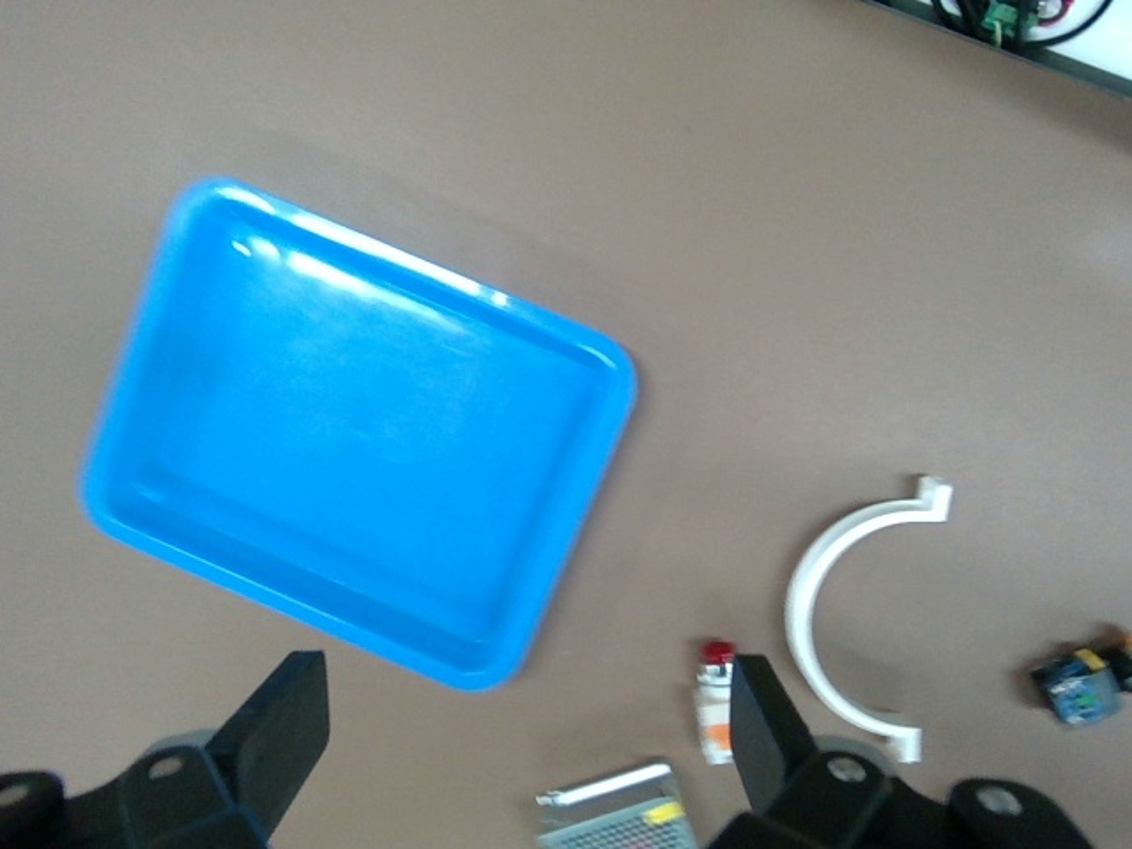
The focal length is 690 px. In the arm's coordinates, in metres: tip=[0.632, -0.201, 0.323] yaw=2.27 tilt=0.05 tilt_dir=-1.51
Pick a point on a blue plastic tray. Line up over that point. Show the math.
Blue plastic tray: pixel (179, 354)
Spot straight below the gripper: (573, 498)
Gap right in the picture ≈ -0.284 m
Gap up in the picture ≈ 0.103 m
Picture right, in the arm's axes = (cos(yaw), sin(yaw)) = (cos(2.27), sin(2.27)) = (-0.644, 0.765)
Picture up, in the arm's axes = (-sin(yaw), cos(yaw)) = (-0.765, -0.644)
Move = gap right × picture right + gap up × picture up = -0.284 × (-0.644, 0.765) + 0.103 × (-0.765, -0.644) = (0.104, -0.284) m
Goal = tip + move = (0.632, -0.201) + (0.104, -0.284) = (0.736, -0.485) m
Distance to move = √(0.104² + (-0.284)²) = 0.302 m
Lined up to begin with (within 0.02 m)? 0.302 ≥ 0.02, so no
